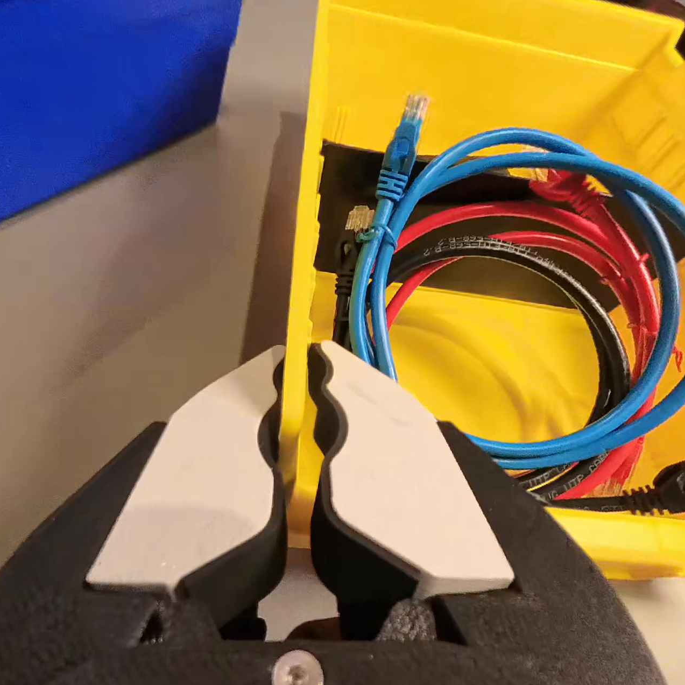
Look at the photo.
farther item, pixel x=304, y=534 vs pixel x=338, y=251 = pixel x=338, y=251
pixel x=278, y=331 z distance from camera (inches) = 9.0
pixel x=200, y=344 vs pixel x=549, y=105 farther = pixel x=549, y=105
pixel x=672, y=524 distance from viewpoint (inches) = 5.8
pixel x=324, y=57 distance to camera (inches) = 8.0
